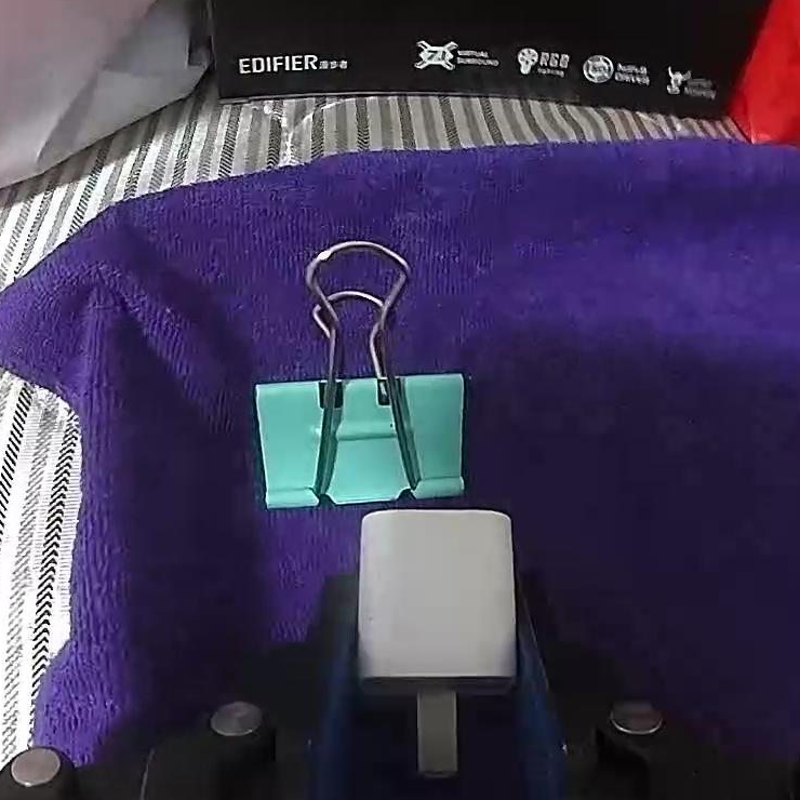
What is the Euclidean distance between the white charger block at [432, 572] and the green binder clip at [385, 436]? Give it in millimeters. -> It's about 34 millimeters.
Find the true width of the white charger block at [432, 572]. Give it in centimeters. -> I'd say 2.5 centimeters.
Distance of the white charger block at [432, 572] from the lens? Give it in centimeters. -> It's 10.7 centimeters away.
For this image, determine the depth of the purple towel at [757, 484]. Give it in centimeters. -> Roughly 15.0 centimeters from the viewpoint.
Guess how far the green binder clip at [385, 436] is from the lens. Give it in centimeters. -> Depth: 13.1 centimeters.
